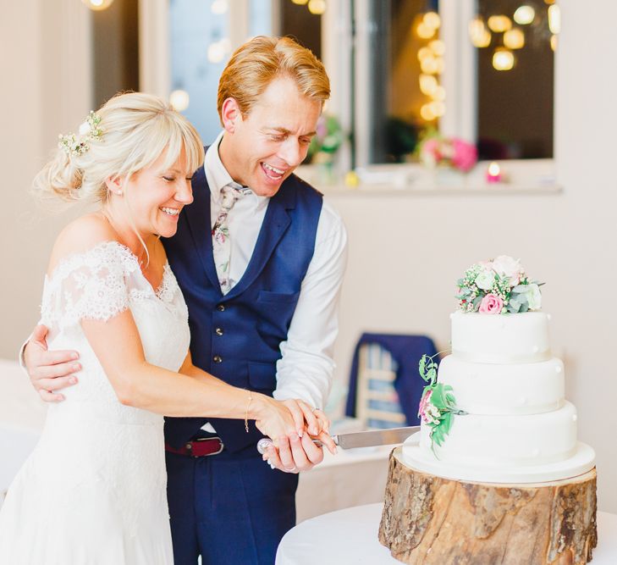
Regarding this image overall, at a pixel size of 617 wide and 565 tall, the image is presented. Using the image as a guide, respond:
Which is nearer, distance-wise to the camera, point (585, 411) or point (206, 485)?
point (206, 485)

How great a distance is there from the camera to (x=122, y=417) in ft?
5.65

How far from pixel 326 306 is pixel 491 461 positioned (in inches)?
24.6

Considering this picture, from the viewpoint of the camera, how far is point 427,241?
14.2ft

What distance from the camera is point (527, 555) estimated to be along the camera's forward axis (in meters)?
1.55

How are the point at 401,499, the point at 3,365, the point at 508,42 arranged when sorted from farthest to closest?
the point at 508,42 > the point at 3,365 > the point at 401,499

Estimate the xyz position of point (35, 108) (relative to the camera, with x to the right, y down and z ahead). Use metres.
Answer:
(-1.53, -0.98, 4.96)

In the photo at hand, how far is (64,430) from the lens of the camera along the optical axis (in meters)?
1.70

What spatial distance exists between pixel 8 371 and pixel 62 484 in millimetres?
2069

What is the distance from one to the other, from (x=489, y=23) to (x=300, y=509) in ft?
9.40

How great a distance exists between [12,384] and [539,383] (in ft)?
7.64

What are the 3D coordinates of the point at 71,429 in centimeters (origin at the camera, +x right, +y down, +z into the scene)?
(-45, 28, 169)

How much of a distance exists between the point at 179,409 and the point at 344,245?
63cm

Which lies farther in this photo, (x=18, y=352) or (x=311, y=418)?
(x=18, y=352)

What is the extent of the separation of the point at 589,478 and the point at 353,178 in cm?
331

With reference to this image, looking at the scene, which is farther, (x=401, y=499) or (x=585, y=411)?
(x=585, y=411)

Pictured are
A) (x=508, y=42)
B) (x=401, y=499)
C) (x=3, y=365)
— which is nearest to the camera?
(x=401, y=499)

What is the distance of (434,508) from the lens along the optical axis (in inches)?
62.6

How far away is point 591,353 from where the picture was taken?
3.74 metres

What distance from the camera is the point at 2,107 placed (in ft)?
16.6

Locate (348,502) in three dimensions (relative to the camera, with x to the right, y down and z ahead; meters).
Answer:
(0.13, 0.69, 2.78)

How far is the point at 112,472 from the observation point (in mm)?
1702

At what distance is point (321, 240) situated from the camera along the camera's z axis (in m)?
2.06
